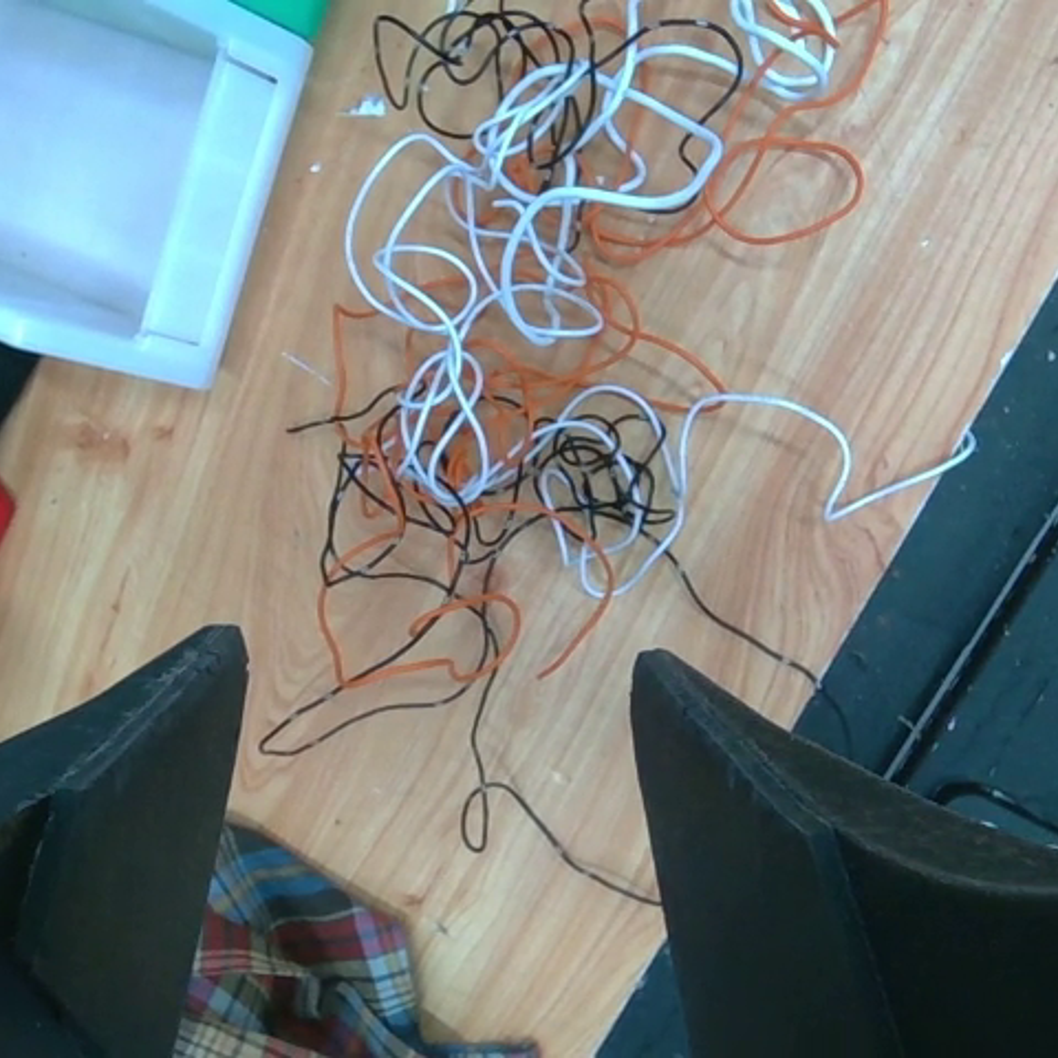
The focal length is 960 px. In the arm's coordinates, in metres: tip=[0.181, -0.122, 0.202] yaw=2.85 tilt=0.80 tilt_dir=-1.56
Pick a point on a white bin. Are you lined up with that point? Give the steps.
White bin: pixel (12, 153)
Where the gripper would land, going straight down: (609, 533)
Gap right in the image ≈ -0.238 m
Gap up in the image ≈ 0.142 m
Image right, in the arm's axes = (cos(yaw), sin(yaw)) = (cos(2.85), sin(2.85)) = (-0.958, 0.287)
Image up, in the arm's axes = (-sin(yaw), cos(yaw)) = (-0.287, -0.958)
Move = gap right × image right + gap up × image up = -0.238 × (-0.958, 0.287) + 0.142 × (-0.287, -0.958) = (0.187, -0.204) m
Goal = tip + move = (0.181, -0.122) + (0.187, -0.204) = (0.368, -0.326) m
Length of the move = √(0.187² + (-0.204)²) = 0.277 m
Lined up (within 0.02 m)? 0.277 ≥ 0.02, so no
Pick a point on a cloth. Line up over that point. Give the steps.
Cloth: pixel (303, 981)
Where the gripper would land, going straight down: (609, 533)
Gap right in the image ≈ -0.105 m
Gap up in the image ≈ -0.172 m
Image right, in the arm's axes = (cos(yaw), sin(yaw)) = (cos(2.85), sin(2.85)) = (-0.958, 0.287)
Image up, in the arm's axes = (-sin(yaw), cos(yaw)) = (-0.287, -0.958)
Move = gap right × image right + gap up × image up = -0.105 × (-0.958, 0.287) + (-0.172) × (-0.287, -0.958) = (0.150, 0.135) m
Goal = tip + move = (0.181, -0.122) + (0.150, 0.135) = (0.331, 0.013) m
Length of the move = √(0.150² + 0.135²) = 0.202 m
Lined up before moving (within 0.02 m)? 0.202 ≥ 0.02, so no
